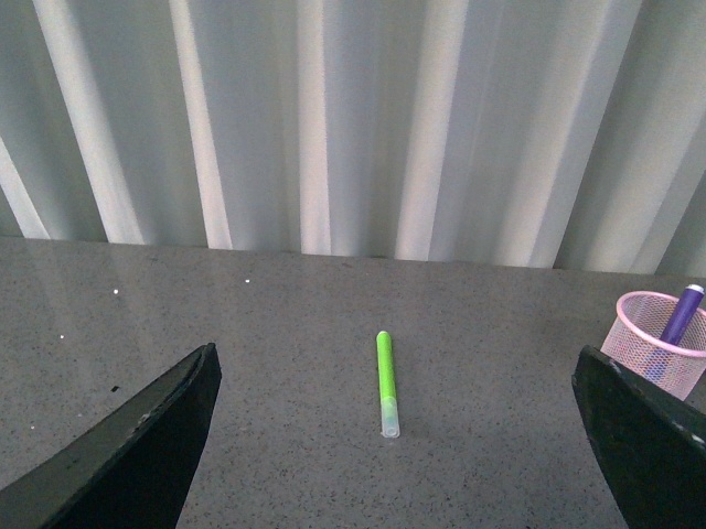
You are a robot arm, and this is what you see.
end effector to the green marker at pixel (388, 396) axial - 23.1 cm
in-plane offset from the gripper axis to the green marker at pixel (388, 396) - 2.6 cm right, 24.9 cm down
